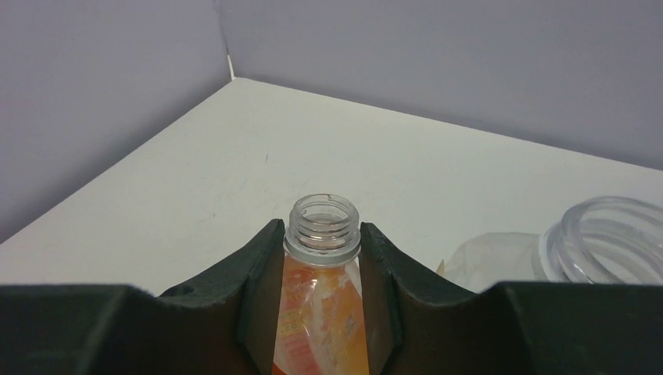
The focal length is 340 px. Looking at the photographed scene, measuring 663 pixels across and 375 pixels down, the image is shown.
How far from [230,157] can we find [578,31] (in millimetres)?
458

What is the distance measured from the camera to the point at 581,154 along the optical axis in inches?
18.13

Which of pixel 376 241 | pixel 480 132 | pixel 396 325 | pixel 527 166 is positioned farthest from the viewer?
pixel 480 132

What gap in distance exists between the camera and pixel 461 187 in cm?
42.0

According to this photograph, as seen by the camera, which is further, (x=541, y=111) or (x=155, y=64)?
(x=155, y=64)

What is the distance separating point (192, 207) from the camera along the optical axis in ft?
1.34

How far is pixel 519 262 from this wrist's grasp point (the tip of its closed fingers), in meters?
0.28

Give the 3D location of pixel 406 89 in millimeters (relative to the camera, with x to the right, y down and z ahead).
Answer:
(122, -153, 531)

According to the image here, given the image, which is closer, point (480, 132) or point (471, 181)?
point (471, 181)

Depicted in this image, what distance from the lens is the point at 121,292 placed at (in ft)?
0.12

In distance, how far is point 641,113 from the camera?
0.41 metres

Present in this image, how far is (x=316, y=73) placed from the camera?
58.6 centimetres

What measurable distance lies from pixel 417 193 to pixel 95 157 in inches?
17.08

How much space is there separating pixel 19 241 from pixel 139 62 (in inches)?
10.75

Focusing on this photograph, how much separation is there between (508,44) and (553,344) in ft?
1.61

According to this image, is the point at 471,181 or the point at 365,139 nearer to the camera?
the point at 471,181

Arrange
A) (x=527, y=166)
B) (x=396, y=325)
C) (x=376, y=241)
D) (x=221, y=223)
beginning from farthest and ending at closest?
(x=527, y=166)
(x=221, y=223)
(x=376, y=241)
(x=396, y=325)

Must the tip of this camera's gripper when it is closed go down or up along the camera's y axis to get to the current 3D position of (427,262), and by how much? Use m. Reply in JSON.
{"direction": "down", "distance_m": 0.058}

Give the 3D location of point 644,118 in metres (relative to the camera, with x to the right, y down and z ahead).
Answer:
(0.392, -0.085, 0.416)

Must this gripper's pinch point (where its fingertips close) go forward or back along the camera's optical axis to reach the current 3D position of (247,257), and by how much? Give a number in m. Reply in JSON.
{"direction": "back", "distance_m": 0.050}

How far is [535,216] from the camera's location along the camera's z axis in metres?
0.38

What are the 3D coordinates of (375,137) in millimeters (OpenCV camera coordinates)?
(69, -74, 501)

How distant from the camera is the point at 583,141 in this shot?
46.5 cm

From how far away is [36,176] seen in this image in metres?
0.40

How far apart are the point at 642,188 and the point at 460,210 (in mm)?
234

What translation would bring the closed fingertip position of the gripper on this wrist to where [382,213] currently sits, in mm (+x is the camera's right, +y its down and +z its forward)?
(65, 13, 243)

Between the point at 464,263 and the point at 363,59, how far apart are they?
346 mm
